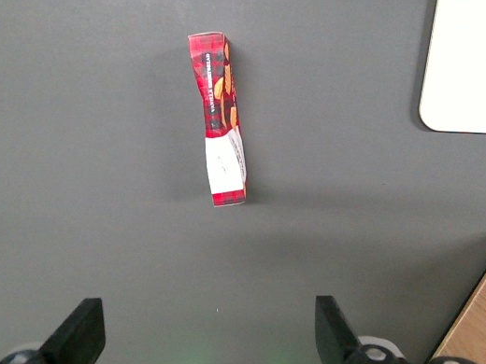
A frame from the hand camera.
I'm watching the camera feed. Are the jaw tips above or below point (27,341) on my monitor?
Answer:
above
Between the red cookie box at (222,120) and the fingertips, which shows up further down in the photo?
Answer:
the fingertips
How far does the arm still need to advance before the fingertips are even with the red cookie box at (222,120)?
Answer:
314 millimetres
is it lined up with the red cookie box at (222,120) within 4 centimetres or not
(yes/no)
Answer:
no
